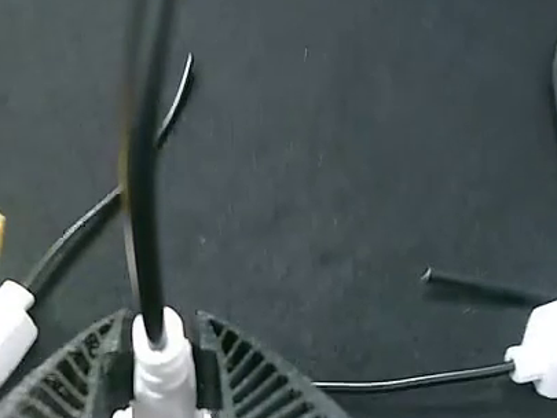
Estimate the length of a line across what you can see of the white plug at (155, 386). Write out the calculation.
Real size ≈ 1.2 cm
Edges: (134, 386), (195, 386)
Size in the image = 195 − 134 = 61 px
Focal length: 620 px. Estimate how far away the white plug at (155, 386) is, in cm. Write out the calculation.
Distance = focal length × real size / size in the image = 620 × 1.2 / 61 = 12.2 cm
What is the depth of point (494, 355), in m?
0.200
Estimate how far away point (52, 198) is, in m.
0.250
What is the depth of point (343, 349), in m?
0.205
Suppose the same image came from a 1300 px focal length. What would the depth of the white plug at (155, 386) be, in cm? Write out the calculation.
Distance = focal length × real size / size in the image = 1300 × 1.2 / 61 = 25.6 cm
